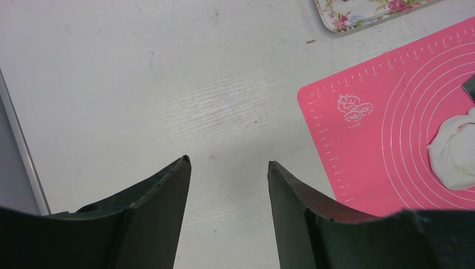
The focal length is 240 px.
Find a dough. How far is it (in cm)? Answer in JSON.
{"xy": [451, 148], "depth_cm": 30.4}
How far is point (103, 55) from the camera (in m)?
0.31
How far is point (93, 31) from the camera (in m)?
0.31
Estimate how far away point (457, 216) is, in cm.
3.3
